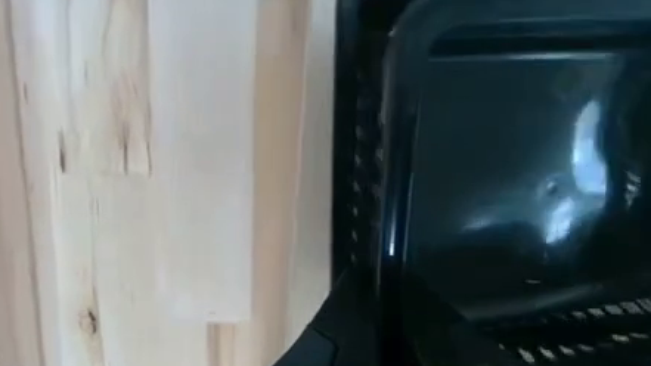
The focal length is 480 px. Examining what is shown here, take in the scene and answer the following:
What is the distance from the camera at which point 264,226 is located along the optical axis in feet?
0.710

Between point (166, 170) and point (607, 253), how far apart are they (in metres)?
0.188

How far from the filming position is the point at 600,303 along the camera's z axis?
187 millimetres

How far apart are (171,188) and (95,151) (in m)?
0.036

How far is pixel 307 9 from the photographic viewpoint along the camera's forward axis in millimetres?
202

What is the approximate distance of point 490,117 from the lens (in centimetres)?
17.9

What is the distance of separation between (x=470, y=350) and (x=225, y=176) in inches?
6.32

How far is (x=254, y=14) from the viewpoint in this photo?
200mm

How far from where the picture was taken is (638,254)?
0.640 feet

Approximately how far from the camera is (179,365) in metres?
0.224

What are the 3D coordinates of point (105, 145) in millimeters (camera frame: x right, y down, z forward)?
(-94, -16, 202)

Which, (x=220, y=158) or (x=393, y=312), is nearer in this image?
(x=393, y=312)

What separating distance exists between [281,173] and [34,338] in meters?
0.138

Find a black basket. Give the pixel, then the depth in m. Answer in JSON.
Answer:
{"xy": [576, 171], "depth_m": 0.191}

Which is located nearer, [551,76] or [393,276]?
[393,276]

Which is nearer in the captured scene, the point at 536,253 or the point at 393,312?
the point at 393,312

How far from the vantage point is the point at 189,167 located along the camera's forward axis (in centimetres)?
20.8

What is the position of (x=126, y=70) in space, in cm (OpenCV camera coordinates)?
(-8.3, -4.7, 19.8)
